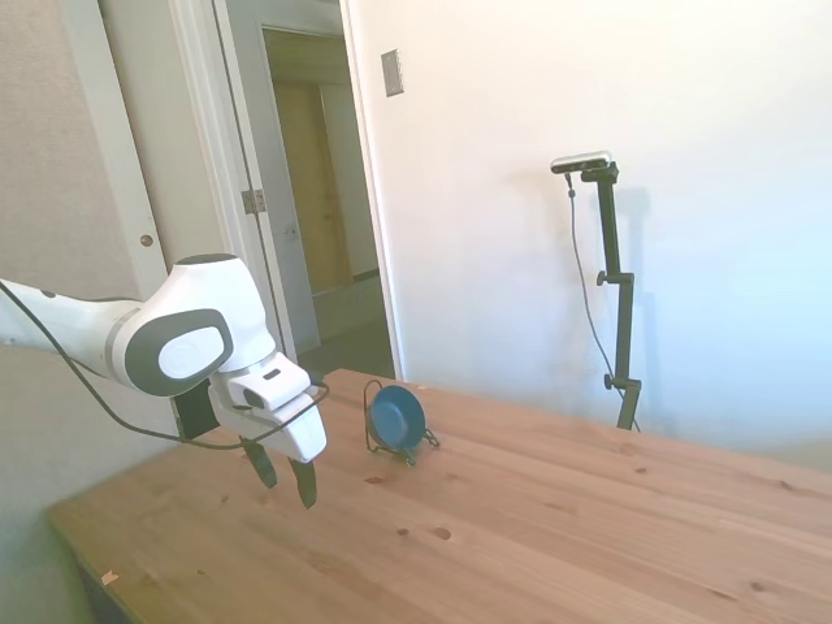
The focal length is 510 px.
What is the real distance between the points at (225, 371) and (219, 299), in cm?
9.1
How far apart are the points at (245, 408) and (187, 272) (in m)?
0.183
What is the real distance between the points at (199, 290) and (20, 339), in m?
0.176
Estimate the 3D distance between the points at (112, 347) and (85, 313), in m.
0.078
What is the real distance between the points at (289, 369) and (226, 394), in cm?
7.9
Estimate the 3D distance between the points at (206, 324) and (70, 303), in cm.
15.7
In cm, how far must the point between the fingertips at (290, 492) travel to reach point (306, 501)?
5.0
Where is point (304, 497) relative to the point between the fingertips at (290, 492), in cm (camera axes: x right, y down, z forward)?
3.0, -0.9, -4.4
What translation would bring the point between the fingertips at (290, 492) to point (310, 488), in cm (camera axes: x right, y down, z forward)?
3.6, -1.9, -4.0
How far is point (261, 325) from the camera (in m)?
0.613
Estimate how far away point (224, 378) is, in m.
0.604
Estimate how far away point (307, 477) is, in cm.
66.6
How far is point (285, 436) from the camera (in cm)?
61.5
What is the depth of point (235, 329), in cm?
58.4
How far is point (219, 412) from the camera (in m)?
0.712
